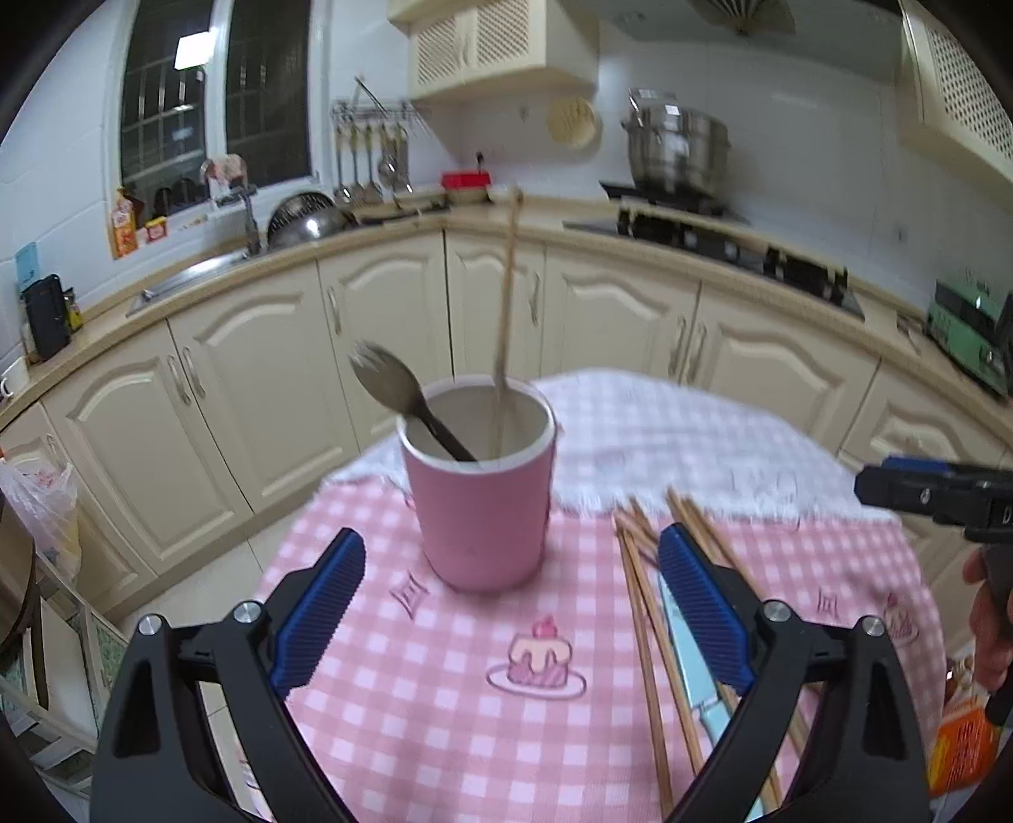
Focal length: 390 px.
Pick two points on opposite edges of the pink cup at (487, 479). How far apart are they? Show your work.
True size ≈ 13.3 cm
Edges: (466, 377), (511, 588)
Size in pixels = √((511 − 466)² + (588 − 377)²) = 216 px
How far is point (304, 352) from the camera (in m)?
0.958
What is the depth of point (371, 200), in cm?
139.1
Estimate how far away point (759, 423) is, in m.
0.370
